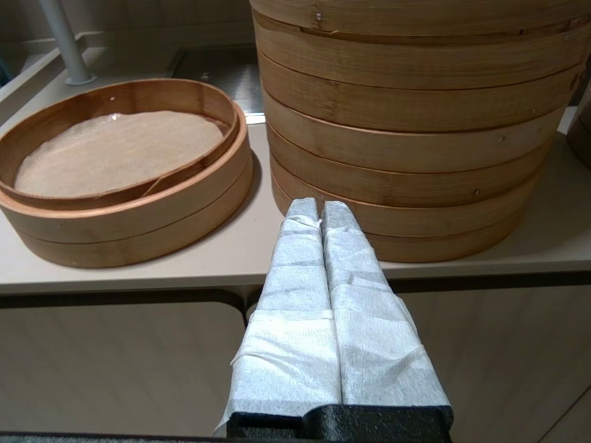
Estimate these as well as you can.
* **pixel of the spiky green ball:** not in view
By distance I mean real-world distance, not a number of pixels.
* **pixel (11,235) distance from pixel (112,406):** 0.27 metres
* **more distant of pixel (395,151) / pixel (264,189):** pixel (264,189)
* **nearer of the cloth liner at (120,151) and pixel (536,87):** pixel (536,87)
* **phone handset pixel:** can't see any phone handset
